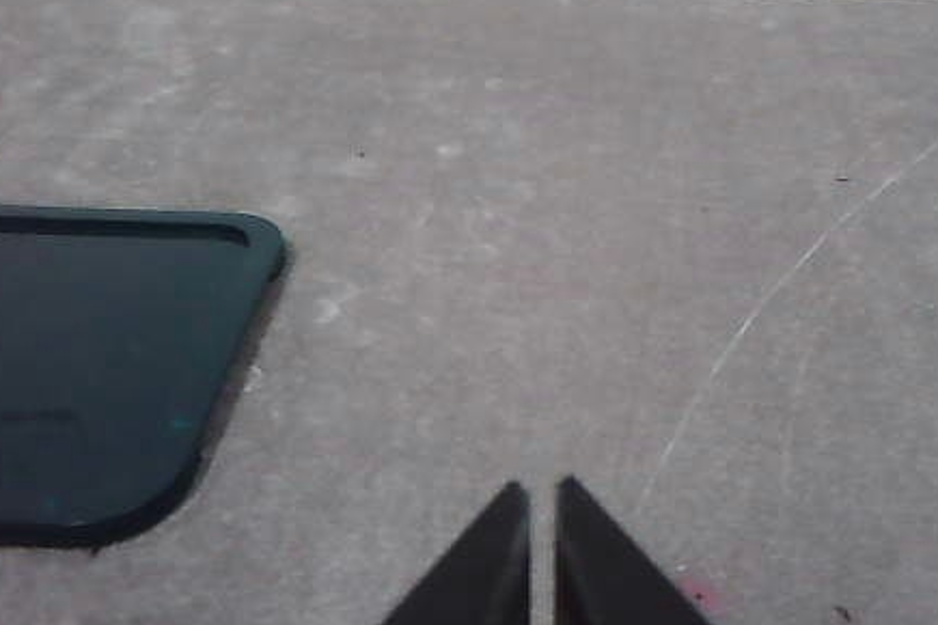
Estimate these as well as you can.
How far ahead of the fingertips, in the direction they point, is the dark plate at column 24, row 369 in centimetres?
17.7 cm
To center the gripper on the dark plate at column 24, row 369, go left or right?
left
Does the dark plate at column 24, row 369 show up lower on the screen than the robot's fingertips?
no
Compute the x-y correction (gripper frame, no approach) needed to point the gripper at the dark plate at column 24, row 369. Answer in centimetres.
16.4 cm to the left and 6.8 cm down
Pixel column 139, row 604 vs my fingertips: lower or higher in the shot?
lower
